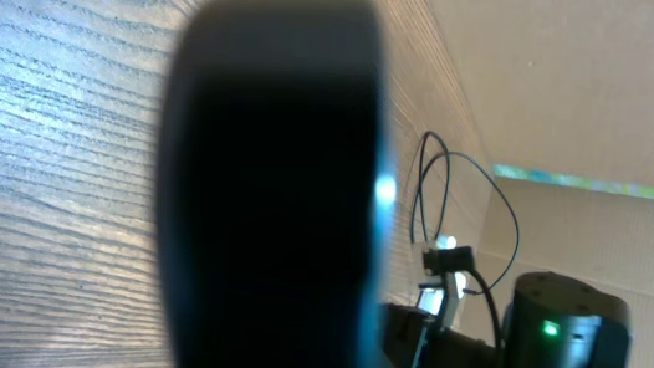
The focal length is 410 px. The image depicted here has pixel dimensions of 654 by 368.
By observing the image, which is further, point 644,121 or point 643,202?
point 643,202

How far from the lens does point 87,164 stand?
19.5 cm

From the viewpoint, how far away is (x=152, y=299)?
24.1cm

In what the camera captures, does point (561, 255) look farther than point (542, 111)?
Yes

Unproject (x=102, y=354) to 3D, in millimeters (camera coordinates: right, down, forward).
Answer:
(-125, 95, 220)

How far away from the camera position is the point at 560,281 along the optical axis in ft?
0.983

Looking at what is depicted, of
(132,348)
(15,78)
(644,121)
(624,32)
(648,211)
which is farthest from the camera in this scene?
(648,211)

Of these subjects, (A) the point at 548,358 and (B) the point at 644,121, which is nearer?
(A) the point at 548,358

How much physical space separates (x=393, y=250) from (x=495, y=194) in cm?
63.7

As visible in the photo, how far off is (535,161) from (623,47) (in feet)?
1.530

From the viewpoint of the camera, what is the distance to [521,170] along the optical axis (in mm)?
1051

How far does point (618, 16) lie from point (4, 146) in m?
0.596

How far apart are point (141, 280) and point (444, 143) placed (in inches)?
21.72

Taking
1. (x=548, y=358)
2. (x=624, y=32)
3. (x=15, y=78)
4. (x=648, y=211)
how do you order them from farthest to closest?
(x=648, y=211), (x=624, y=32), (x=548, y=358), (x=15, y=78)

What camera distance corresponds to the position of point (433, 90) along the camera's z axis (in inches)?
23.29

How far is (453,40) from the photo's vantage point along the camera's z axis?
607 millimetres

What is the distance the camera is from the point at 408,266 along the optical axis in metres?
0.622

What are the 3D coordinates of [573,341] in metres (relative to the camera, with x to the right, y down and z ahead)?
(0.157, 0.100, 0.263)

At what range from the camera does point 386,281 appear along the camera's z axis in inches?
22.02

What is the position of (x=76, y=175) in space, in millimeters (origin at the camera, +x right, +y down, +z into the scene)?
(-122, -4, 191)

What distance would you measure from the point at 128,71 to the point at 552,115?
73.2cm

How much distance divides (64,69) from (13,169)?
0.050 m

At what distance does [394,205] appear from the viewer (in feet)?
1.764
